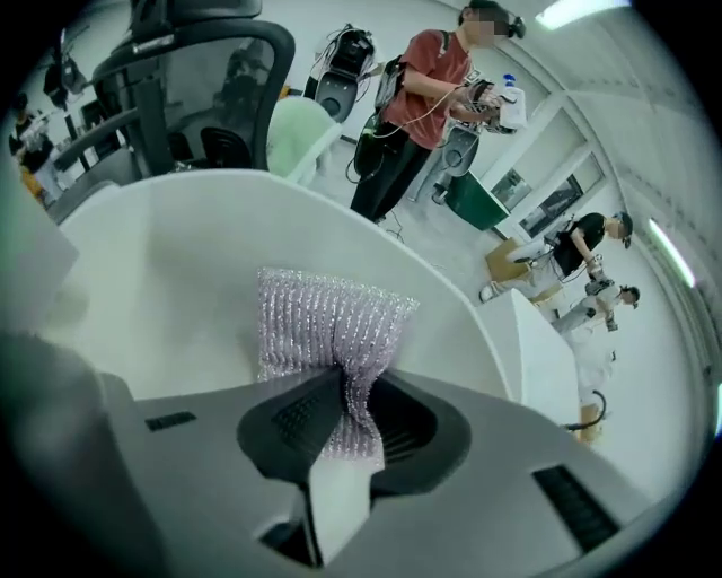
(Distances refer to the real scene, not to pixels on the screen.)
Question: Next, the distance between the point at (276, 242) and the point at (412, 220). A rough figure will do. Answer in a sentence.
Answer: Going straight from the point at (276, 242) to the point at (412, 220) covers 1.9m.

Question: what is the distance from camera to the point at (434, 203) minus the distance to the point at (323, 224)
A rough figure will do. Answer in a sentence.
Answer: The difference in camera distance, the point at (434, 203) minus the point at (323, 224), is 2.1m.

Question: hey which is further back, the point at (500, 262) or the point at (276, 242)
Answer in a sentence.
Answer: Of the point at (500, 262) and the point at (276, 242), the one with the larger depth is the point at (500, 262).

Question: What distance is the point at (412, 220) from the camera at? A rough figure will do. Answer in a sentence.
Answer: Measured from the camera, the point at (412, 220) is 1.7m away.

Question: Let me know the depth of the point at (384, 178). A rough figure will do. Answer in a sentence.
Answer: In this image, the depth of the point at (384, 178) is roughly 0.8m.

